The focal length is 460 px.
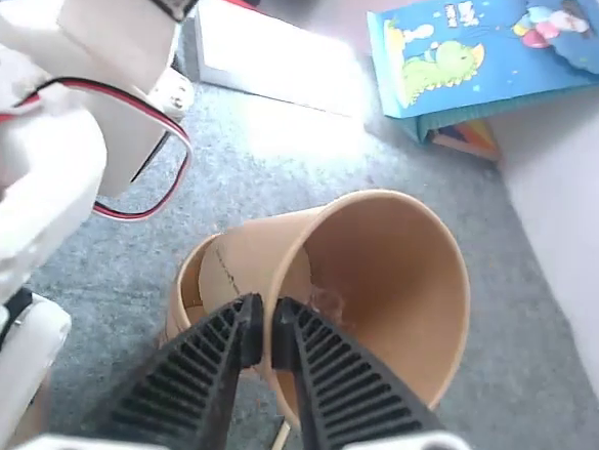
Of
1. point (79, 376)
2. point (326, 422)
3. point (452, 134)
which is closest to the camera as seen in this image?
point (326, 422)

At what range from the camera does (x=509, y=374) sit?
43.8 centimetres

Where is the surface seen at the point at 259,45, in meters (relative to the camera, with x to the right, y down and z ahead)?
(-0.041, -0.186, 0.478)

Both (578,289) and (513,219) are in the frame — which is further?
(513,219)

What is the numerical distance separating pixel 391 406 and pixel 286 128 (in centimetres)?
40.2

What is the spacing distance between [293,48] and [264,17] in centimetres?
4.7

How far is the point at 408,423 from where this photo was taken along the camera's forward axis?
3.27 inches

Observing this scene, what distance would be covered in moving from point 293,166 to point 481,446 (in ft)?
0.96

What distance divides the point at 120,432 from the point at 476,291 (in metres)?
0.45

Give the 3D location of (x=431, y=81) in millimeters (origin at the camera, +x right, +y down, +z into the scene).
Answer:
(150, -163, 522)

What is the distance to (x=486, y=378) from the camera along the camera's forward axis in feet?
1.39

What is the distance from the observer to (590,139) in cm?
51.8

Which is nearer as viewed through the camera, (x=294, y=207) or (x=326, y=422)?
(x=326, y=422)

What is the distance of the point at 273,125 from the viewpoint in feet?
1.51

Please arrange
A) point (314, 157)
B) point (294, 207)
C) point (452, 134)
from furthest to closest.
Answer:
point (452, 134) > point (314, 157) > point (294, 207)

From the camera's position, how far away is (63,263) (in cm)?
30.5

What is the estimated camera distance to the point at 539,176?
565 mm

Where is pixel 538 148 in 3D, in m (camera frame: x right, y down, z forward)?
(0.296, -0.095, 0.572)

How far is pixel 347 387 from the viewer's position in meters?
0.09

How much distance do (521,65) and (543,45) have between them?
0.04m

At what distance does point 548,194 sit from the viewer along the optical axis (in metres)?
0.55

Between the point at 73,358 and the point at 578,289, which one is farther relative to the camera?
the point at 578,289

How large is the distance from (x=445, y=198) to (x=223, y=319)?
1.500 ft
